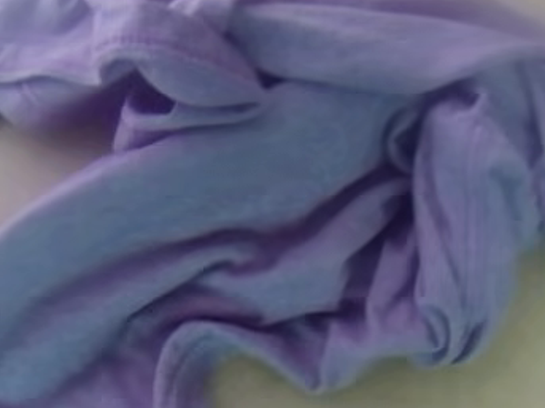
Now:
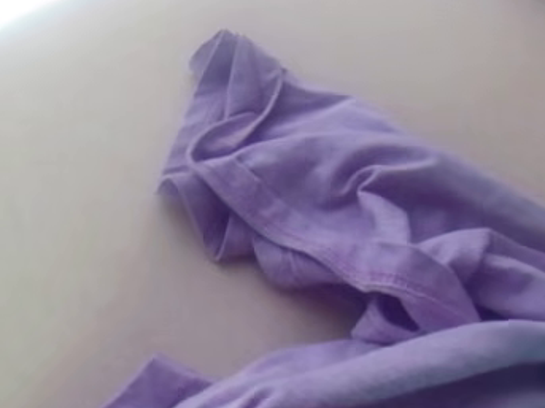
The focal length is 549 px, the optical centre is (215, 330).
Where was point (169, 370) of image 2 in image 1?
out of view
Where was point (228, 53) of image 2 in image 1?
out of view
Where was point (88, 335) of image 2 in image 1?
out of view
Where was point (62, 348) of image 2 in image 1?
out of view
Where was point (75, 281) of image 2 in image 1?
out of view
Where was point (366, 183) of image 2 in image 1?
out of view
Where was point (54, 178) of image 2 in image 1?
out of view
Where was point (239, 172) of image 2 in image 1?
out of view
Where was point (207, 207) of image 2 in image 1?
out of view
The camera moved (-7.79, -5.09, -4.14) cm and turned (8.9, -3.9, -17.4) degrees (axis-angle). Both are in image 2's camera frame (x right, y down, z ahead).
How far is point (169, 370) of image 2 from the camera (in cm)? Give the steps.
Match in image 1: out of view, so can't triangulate
Estimated depth: about 27.4 cm
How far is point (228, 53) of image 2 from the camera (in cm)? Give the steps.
Match in image 1: out of view, so can't triangulate
Estimated depth: about 33.3 cm
